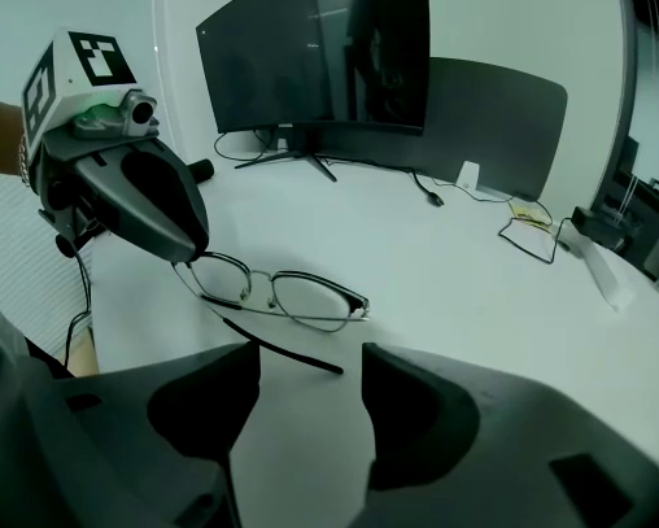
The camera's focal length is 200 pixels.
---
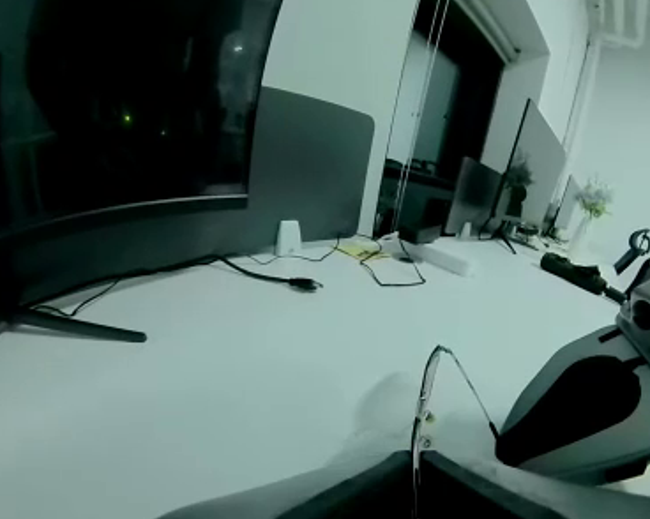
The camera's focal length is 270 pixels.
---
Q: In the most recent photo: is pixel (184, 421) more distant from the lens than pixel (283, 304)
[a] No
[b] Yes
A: a
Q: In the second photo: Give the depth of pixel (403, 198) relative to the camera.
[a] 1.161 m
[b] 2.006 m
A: a
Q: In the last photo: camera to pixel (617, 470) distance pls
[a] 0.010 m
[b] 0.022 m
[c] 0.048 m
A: c
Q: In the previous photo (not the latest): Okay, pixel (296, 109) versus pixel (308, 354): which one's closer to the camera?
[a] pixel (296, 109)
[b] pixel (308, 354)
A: b
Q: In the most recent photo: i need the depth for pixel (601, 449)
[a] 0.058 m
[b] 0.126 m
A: a
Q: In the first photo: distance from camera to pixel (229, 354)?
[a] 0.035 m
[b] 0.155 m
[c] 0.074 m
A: c
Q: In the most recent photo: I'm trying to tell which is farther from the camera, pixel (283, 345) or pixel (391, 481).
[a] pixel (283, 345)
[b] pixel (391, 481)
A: a
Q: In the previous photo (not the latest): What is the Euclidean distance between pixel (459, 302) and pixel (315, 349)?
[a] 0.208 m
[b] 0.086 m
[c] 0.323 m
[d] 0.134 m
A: d
